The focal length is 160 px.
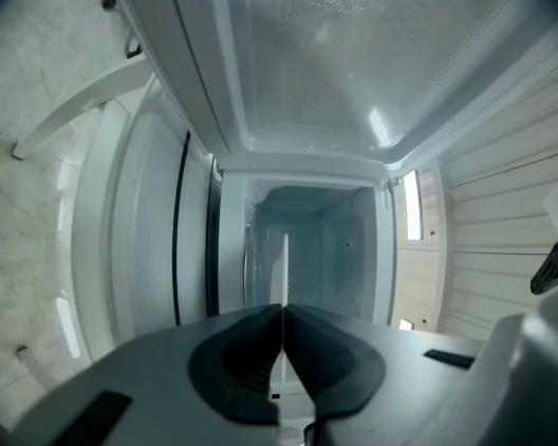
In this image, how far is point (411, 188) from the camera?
4.588 feet

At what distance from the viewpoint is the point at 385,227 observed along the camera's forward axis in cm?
17.0

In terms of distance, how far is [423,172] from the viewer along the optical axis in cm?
153.4

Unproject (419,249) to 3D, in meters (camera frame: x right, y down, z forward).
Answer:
(1.705, 0.321, 1.555)

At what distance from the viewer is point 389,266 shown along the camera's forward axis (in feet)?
0.533

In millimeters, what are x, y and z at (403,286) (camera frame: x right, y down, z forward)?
(1647, 843, 1706)

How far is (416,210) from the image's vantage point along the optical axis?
1.328 m

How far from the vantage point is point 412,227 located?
1364 millimetres

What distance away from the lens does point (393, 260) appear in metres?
0.163

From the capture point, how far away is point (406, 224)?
4.774ft

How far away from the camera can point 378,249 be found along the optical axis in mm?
167
